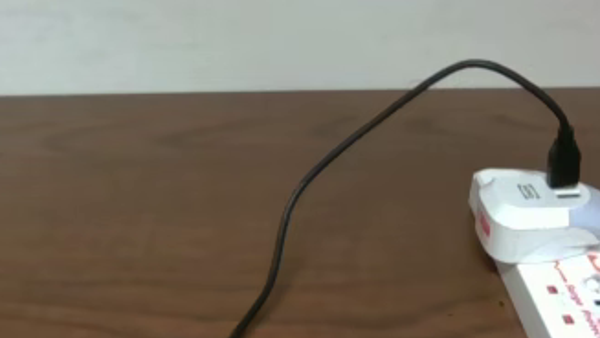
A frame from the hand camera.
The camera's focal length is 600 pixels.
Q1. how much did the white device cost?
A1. can't tell from the photo.

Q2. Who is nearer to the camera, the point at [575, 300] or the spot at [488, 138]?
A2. The point at [575, 300] is nearer the lens.

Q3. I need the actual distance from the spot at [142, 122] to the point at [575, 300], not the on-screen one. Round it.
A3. Close to 0.40 m.

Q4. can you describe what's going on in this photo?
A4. a thin black cord runs across a brown wood-look surface and plugs into a white plastic device at the right. the device sits on something white with red printing on it. behind the surface there's a plain pale area.

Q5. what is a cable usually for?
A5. it's for carrying power or data between devices.

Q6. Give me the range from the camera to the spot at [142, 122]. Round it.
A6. Maybe 0.56 m.

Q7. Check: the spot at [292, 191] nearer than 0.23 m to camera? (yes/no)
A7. No.

